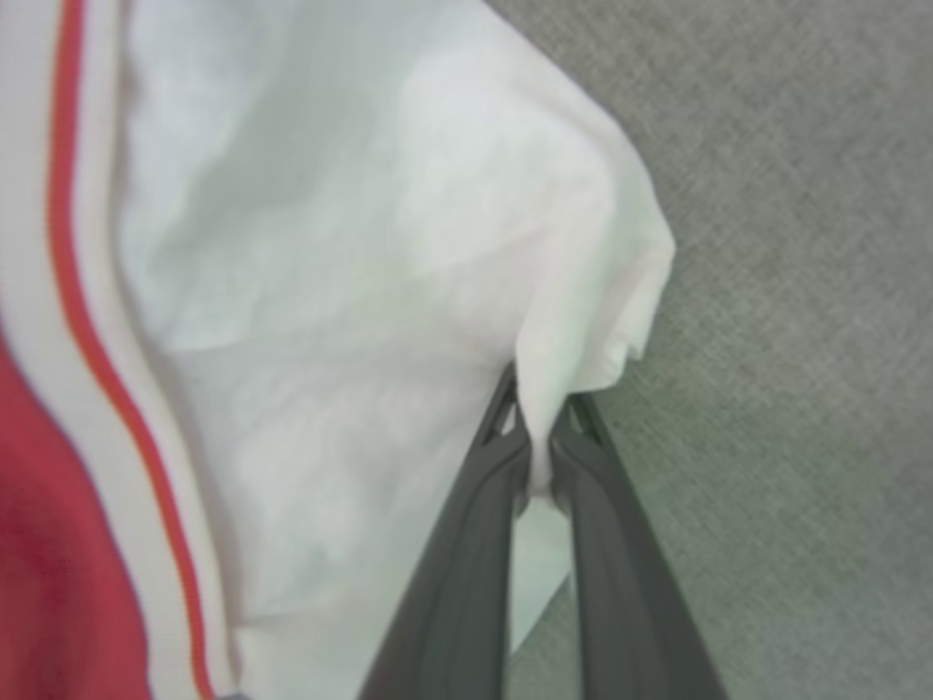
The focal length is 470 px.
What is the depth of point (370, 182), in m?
0.084
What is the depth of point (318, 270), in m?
0.086
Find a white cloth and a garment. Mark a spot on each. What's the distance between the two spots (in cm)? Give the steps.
White cloth: at (393, 229), depth ≈ 8.6 cm
Garment: at (254, 256), depth ≈ 8.4 cm
Offset in the image plane ≈ 2.5 cm
Depth offset = 8.6 − 8.4 = 0.2 cm
Straight-line distance = √(offset in the image plane² + depth offset²) = √(2.5² + 0.2²) = 2.5 cm
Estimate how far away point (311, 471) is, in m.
0.095
